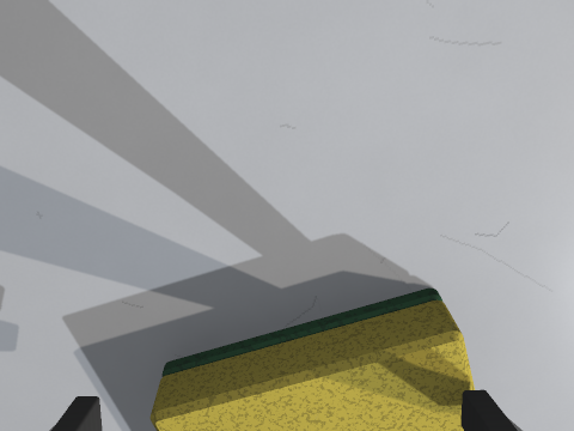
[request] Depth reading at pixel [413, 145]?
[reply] approximately 5.6 inches
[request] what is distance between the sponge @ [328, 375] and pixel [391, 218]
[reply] approximately 1.9 inches
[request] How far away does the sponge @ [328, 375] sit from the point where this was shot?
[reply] approximately 5.6 inches
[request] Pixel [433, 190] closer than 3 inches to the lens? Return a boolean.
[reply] false
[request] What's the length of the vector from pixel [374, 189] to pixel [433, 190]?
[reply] approximately 0.7 inches
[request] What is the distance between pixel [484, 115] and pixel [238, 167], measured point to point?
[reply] approximately 2.8 inches
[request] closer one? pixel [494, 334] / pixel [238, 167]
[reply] pixel [238, 167]
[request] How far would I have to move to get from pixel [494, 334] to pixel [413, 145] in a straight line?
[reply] approximately 2.9 inches
